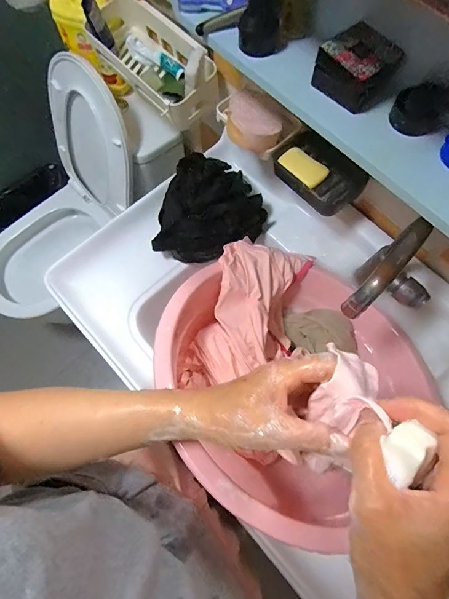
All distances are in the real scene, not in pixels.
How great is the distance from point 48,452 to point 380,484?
0.893 ft

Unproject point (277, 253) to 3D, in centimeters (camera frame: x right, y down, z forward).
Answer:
(8.9, -7.8, 58.5)

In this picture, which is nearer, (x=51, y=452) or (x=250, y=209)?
(x=51, y=452)

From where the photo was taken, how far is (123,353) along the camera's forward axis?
0.623 meters

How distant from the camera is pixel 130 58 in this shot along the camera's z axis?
0.746m

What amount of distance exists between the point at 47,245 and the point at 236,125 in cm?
92.5

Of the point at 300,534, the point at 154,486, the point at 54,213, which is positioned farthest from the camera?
the point at 54,213

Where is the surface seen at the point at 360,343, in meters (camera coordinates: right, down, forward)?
(0.239, 0.078, 0.613)

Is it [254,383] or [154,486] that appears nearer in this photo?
[254,383]

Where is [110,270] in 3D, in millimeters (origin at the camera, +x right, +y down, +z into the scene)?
(-211, -54, 643)

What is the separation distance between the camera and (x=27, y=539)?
0.229 meters

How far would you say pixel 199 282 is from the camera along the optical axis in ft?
1.706

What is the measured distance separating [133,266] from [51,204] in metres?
0.708

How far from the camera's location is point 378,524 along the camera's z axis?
0.661ft

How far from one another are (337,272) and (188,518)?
0.454 m

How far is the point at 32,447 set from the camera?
0.307 m

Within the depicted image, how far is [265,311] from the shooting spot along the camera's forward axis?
543 mm

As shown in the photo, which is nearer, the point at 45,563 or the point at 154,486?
the point at 45,563

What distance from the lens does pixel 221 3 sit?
1.485ft

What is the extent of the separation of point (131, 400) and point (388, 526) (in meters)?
0.219

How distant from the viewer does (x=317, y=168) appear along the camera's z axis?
1.794ft

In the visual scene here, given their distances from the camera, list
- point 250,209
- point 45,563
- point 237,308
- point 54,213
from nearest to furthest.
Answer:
point 45,563 < point 237,308 < point 250,209 < point 54,213

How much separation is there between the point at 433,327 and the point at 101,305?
1.892 feet
